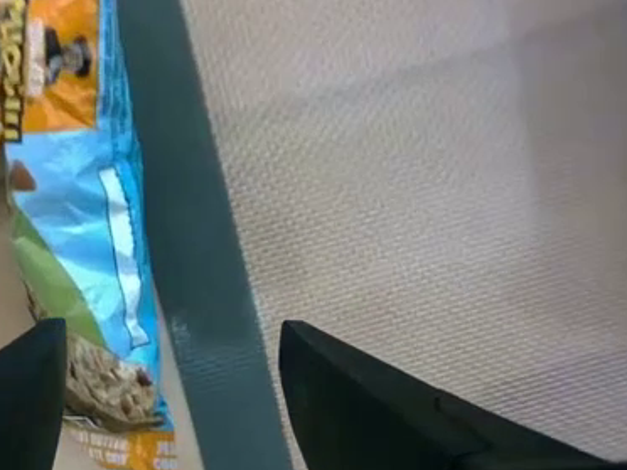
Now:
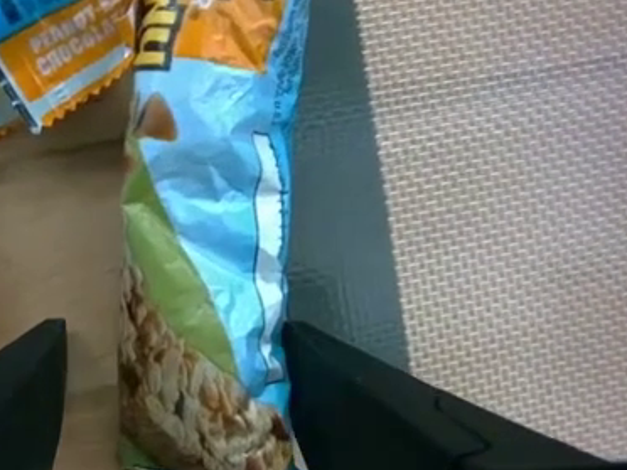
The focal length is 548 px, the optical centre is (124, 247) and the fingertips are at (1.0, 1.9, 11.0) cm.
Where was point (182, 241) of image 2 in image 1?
[58, 257]
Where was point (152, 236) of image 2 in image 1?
[35, 258]
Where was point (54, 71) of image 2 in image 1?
out of view
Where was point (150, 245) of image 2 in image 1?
[35, 264]
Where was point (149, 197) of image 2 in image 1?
[28, 231]
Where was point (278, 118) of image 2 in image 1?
[119, 153]
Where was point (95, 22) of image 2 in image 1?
out of view
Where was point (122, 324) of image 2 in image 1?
[28, 318]
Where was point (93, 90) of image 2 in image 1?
out of view
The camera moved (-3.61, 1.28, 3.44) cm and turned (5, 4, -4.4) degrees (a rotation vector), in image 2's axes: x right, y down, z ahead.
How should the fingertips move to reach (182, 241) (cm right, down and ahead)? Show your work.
In image 1: (58, 257)
Lens distortion: small
Without the rotation = (58, 257) rotated by (-5, -4, 4.4) degrees = (16, 299)
Disparity in x = 16 − 182 = -166 px
Pixels from centre = 16 − 124 = -108 px
Depth = (focal length × move right − pixels from centre × move ahead) ÷ disparity = (548 × (-3.61) − (-108) × 3.44) ÷ (-166) = (-1978.28 − (-371.52)) ÷ (-166) = -1606.76 ÷ (-166) = 9.7 cm
Right of the camera = (x − centre x) × depth ÷ focal length = (182 − 124) × 9.7 ÷ 548 = 1.0 cm
Down from the camera = (y − centre y) × depth ÷ focal length = (241 − 247) × 9.7 ÷ 548 = -0.1 cm
From the fingertips = (right, down, depth) − fingertips = (1.0, -0.1, 9.7) − (1.0, 1.9, 11.0) = (0.0, -2.0, -1.3) cm
If I closed now, would that point be between the fingertips? no
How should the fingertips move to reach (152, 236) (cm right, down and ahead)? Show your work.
In image 1: (35, 258)
Lens distortion: small
Without the rotation = (35, 258) rotated by (-5, -4, 4.4) degrees = (-8, 298)
Disparity in x = -8 − 152 = -160 px
Pixels from centre = -8 − 124 = -132 px
Depth = (focal length × move right − pixels from centre × move ahead) ÷ disparity = (548 × (-3.61) − (-132) × 3.44) ÷ (-160) = (-1978.28 − (-454.08)) ÷ (-160) = -1524.2 ÷ (-160) = 9.5 cm
Right of the camera = (x − centre x) × depth ÷ focal length = (152 − 124) × 9.5 ÷ 548 = 0.5 cm
Down from the camera = (y − centre y) × depth ÷ focal length = (236 − 247) × 9.5 ÷ 548 = -0.2 cm
From the fingertips = (right, down, depth) − fingertips = (0.5, -0.2, 9.5) − (1.0, 1.9, 11.0) = (-0.5, -2.1, -1.5) cm
If I closed now, would that point be between the fingertips? no
